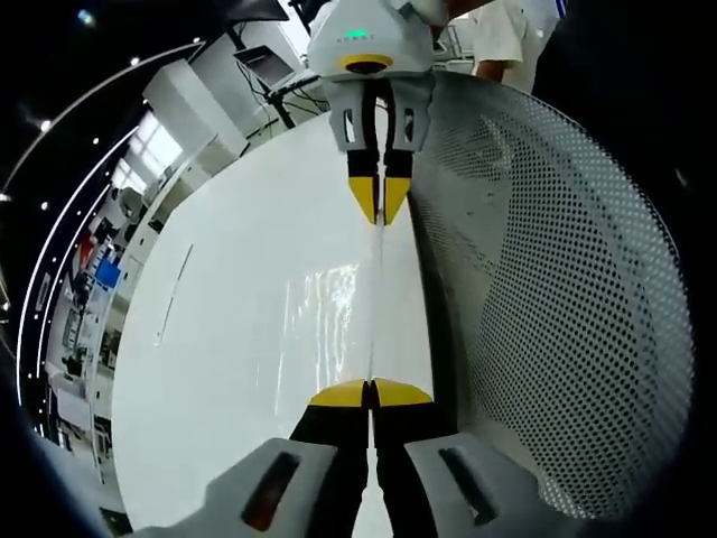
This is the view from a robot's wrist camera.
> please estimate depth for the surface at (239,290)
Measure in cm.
Close to 34.4 cm.
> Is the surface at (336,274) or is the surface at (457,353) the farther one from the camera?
I'd go with the surface at (336,274).
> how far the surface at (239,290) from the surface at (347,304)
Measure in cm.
Around 20.3 cm, point to point.
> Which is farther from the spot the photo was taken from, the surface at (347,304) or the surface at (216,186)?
The surface at (216,186), it's more distant.
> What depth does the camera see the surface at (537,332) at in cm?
12.3 cm from the camera.
